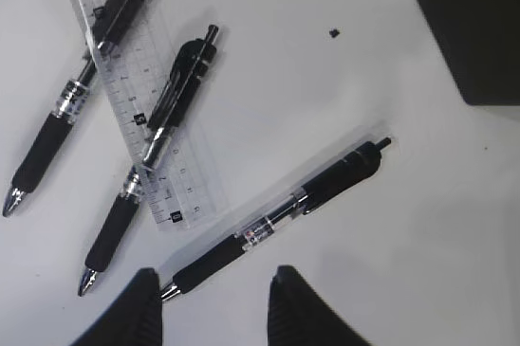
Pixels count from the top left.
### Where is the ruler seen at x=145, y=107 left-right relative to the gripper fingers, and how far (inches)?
left by 1.2

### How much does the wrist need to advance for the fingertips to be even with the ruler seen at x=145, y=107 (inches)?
4.6

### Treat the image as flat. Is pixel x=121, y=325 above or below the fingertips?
below

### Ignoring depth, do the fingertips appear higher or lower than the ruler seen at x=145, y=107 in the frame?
lower

